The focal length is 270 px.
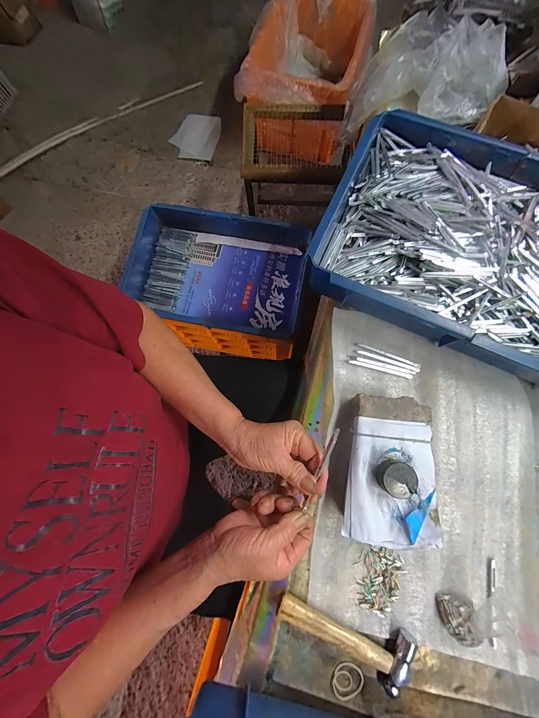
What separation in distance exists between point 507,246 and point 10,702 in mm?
614

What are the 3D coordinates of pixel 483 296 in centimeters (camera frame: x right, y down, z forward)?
(27.8, -8.1, 35.4)

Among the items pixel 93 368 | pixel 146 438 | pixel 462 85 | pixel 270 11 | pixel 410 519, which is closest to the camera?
pixel 93 368

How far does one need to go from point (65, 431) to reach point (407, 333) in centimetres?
40.6

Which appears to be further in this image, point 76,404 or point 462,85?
point 462,85

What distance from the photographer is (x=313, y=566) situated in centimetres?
33.8

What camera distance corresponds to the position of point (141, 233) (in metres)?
0.664

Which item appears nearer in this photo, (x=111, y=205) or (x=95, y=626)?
(x=95, y=626)

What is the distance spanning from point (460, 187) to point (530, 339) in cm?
22.4

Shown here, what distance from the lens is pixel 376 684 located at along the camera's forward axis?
1.013ft

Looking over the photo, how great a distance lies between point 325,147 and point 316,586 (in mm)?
1199

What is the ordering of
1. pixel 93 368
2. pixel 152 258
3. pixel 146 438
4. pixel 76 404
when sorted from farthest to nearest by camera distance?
pixel 152 258, pixel 146 438, pixel 93 368, pixel 76 404

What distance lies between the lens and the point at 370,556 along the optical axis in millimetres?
341

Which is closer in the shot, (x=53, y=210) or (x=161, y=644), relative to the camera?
(x=161, y=644)

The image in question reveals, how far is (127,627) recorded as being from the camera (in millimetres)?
249

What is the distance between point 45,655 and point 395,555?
1.139 ft

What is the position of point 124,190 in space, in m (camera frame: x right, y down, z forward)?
(-0.537, -0.623, 1.008)

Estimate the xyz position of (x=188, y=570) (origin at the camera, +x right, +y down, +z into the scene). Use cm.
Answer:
(-7.9, 20.4, 26.3)

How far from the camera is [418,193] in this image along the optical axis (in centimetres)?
37.3

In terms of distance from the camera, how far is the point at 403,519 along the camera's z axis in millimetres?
307

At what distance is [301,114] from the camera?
2.381 ft

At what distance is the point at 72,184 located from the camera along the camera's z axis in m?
0.996

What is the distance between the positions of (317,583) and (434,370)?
311 mm
